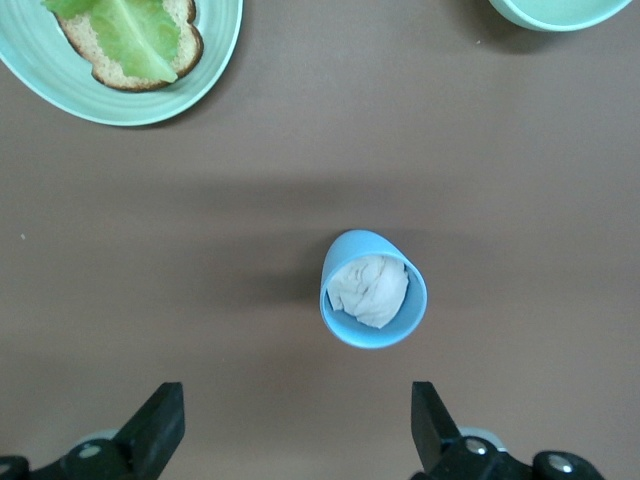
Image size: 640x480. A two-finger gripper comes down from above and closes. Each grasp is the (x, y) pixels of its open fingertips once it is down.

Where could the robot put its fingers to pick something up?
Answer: [[315, 295], [411, 258]]

